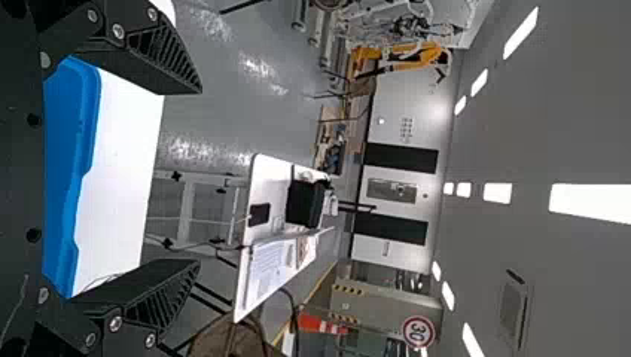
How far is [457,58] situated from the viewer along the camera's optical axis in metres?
9.46

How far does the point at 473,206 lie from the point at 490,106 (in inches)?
74.58

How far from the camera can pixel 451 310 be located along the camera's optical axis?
6.45 metres

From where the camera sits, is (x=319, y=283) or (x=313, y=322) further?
(x=319, y=283)

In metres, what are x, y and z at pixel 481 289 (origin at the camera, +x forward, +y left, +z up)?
(4.897, -2.533, -1.719)

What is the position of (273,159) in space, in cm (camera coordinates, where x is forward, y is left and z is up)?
(126.8, 16.8, 6.9)

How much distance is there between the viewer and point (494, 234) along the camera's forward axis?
469.4cm

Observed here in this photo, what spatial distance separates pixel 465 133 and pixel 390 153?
2.45m

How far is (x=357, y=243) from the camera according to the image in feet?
33.22

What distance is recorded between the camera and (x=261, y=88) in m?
2.64

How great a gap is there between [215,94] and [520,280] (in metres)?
3.71

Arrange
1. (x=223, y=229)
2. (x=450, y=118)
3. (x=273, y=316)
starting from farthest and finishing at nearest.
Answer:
(x=450, y=118)
(x=273, y=316)
(x=223, y=229)

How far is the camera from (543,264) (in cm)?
314.7

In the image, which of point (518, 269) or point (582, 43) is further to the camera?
point (518, 269)

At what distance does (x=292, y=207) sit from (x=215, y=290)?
51.19 inches

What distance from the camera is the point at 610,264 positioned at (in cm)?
222.4

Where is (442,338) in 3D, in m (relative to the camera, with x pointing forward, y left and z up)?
(6.821, -2.704, -3.445)

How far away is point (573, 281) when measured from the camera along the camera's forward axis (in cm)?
261.5

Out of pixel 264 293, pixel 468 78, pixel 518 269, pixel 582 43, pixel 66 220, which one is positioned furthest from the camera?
pixel 468 78

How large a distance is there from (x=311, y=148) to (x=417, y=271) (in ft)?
22.41

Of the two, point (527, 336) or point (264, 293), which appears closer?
point (264, 293)

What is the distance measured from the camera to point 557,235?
2982mm

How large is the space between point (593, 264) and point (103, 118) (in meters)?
3.19
